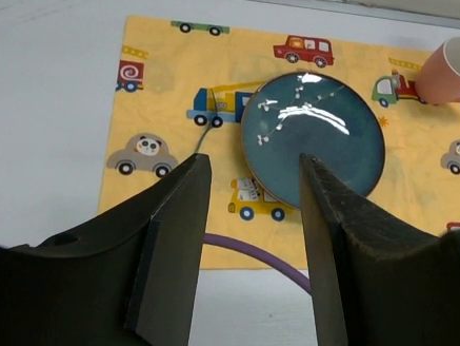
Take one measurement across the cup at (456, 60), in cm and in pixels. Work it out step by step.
Physical span ≈ 10.2 cm
Edge pixels: (456, 37), (457, 101)
Apparent span = √((457 − 456)² + (101 − 37)²) = 64 px
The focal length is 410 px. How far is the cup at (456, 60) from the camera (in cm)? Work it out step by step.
Depth = focal length × physical span ÷ apparent span = 410 × 10.2 ÷ 64 = 65.3 cm
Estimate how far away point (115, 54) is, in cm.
59.8
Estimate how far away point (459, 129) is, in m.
0.681
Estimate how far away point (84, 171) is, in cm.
51.8
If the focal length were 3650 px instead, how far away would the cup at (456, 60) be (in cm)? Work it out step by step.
Depth = focal length × physical span ÷ apparent span = 3650 × 10.2 ÷ 64 = 581.7 cm
